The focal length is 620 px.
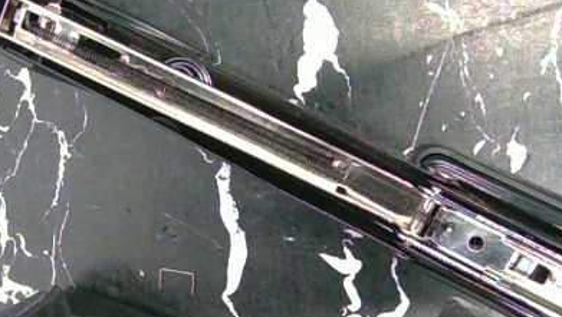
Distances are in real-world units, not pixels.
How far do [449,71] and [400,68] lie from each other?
1.4cm

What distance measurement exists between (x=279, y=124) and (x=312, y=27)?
0.032 metres

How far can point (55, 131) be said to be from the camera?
216 mm

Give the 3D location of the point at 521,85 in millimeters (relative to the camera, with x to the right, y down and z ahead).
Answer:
(69, -21, 186)

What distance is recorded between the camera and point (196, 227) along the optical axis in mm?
211

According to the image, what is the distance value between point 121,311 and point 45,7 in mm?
104

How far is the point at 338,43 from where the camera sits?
0.194 meters

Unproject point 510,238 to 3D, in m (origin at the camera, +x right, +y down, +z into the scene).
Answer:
(0.061, 0.022, 0.166)

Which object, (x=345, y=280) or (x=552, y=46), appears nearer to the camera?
(x=552, y=46)

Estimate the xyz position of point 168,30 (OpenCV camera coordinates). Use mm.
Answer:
(-36, -40, 203)

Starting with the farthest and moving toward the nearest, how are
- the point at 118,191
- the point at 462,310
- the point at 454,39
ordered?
the point at 118,191, the point at 454,39, the point at 462,310

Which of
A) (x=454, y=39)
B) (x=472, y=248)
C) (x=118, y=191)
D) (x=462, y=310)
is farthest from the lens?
(x=118, y=191)

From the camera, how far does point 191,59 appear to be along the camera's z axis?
0.640ft

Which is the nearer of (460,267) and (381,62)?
(460,267)

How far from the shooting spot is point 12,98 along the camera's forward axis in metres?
0.217

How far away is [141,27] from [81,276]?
0.298ft

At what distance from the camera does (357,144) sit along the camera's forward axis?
188mm

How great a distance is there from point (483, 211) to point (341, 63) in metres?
0.062

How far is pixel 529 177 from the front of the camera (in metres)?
0.188

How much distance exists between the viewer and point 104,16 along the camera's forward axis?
0.200 metres

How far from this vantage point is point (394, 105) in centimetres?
19.3

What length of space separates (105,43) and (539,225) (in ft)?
0.452

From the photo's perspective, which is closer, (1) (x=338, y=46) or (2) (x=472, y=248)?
(2) (x=472, y=248)
